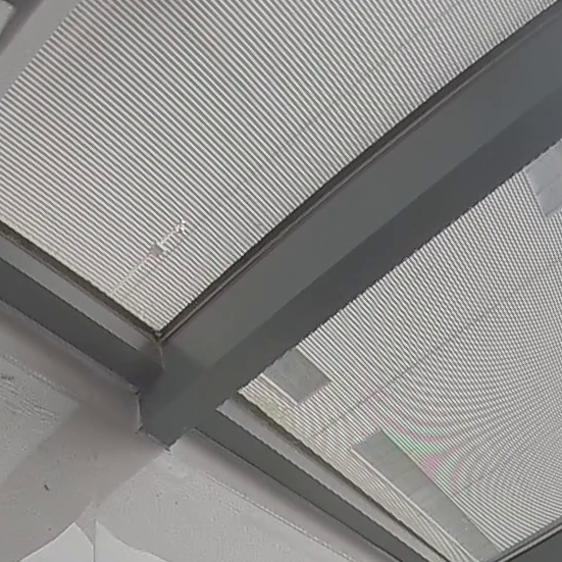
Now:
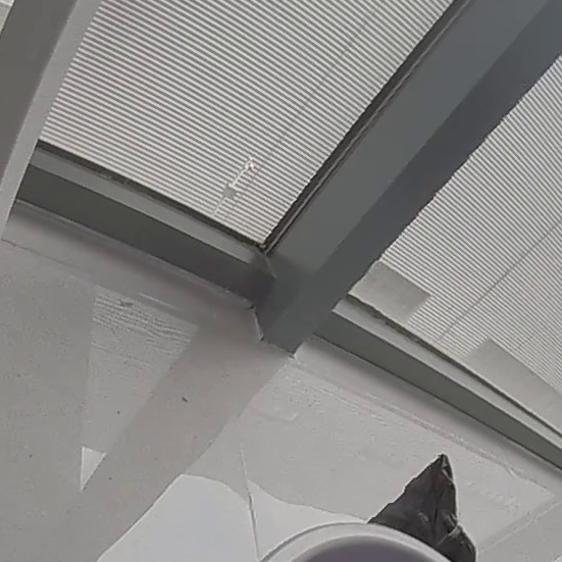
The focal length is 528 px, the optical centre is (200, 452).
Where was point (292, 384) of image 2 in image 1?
[161, 476]
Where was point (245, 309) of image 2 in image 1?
[129, 395]
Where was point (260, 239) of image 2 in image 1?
[157, 326]
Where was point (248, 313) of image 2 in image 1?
[131, 399]
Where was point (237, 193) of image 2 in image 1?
[142, 275]
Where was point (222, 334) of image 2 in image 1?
[100, 418]
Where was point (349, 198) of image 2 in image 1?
[247, 304]
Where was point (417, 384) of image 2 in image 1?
[291, 483]
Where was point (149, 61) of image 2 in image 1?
[78, 131]
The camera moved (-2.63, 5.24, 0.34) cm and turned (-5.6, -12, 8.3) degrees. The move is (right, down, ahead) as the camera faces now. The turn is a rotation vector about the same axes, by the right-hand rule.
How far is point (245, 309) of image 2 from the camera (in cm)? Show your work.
In image 1: (129, 395)
Lens distortion: small
Corrected for the turn = (129, 395) rotated by (5.6, 12, -8.3) degrees = (228, 346)
Disparity in y = 346 - 309 = 37 px
Pixels from centre = 346 - 452 = -106 px
Depth = (focal length · move down - pixels from centre · move ahead) / disparity = (528 · 5.24 - (-106) · 0.34) / 37 = (2766.72 - (-36.04)) / 37 = 2802.76 / 37 = 75.8 cm
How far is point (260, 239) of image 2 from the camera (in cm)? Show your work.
In image 1: (157, 326)
Lens distortion: too large to triangulate
Depth ≈ 77.1 cm
